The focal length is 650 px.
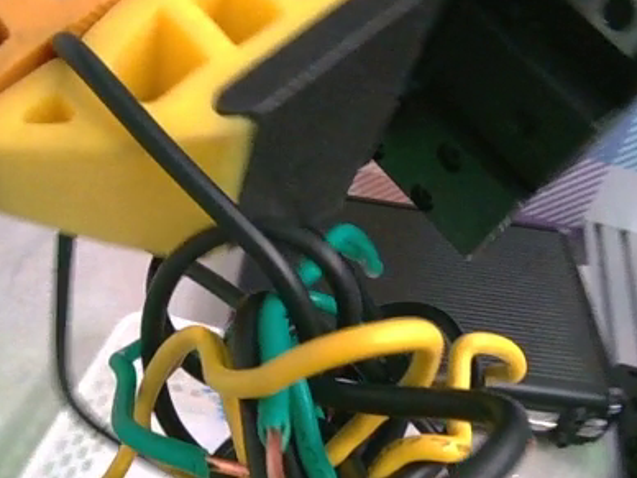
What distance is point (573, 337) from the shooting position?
0.497 meters

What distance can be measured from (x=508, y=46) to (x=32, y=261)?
21.23 inches

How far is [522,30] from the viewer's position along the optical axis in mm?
110

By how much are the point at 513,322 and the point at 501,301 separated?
23 mm

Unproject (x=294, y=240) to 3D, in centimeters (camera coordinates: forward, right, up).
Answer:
(8.5, -0.3, 0.0)

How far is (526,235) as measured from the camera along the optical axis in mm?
584

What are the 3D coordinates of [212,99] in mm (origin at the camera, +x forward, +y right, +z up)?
(78, -13, 17)

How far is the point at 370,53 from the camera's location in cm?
8.3

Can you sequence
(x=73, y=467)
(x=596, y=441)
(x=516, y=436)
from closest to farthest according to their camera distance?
(x=516, y=436), (x=73, y=467), (x=596, y=441)

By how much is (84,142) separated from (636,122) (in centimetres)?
68.2

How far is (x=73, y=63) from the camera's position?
79 millimetres

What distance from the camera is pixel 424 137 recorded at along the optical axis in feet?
0.424

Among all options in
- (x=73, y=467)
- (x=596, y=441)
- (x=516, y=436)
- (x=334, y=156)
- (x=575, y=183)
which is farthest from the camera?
(x=575, y=183)

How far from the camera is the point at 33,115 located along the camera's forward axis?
81 millimetres

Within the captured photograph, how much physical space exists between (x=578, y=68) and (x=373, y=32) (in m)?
0.046

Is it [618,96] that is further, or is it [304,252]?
[618,96]

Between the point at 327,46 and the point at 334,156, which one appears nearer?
the point at 327,46

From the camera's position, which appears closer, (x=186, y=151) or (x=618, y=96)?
(x=186, y=151)

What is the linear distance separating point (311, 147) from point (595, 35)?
50 millimetres

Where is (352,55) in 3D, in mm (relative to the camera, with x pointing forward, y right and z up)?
(81, 4, 23)

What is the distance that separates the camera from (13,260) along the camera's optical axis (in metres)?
0.564

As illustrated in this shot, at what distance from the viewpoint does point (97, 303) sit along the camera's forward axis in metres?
0.541
